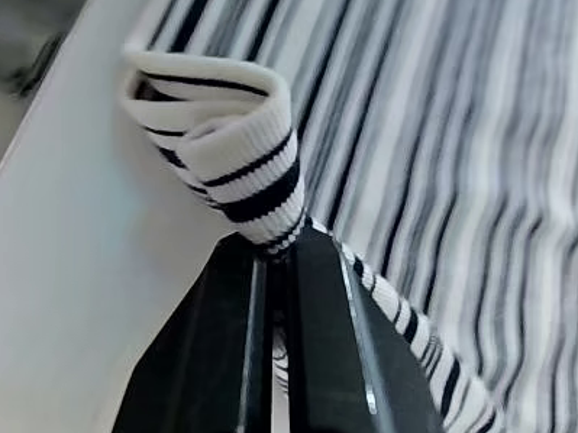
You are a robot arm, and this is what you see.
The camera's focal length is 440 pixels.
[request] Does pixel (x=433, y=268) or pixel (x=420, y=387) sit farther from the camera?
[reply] That would be pixel (x=433, y=268).
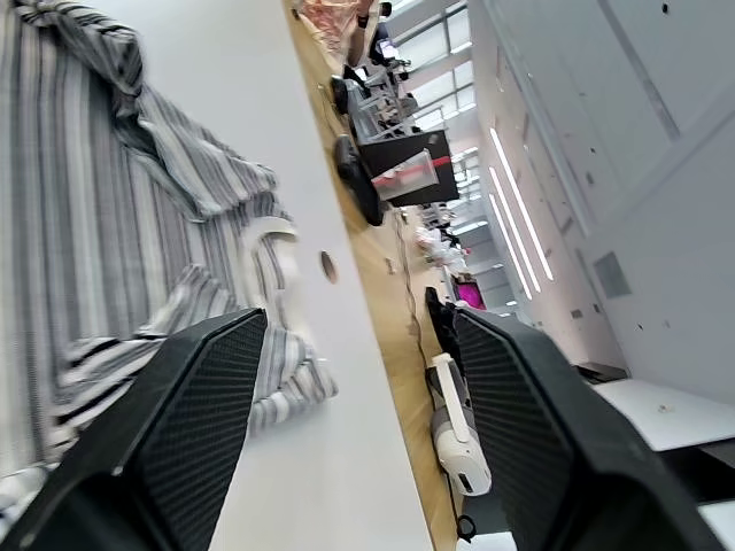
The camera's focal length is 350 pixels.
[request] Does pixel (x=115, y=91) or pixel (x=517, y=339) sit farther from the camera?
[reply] That would be pixel (x=115, y=91).
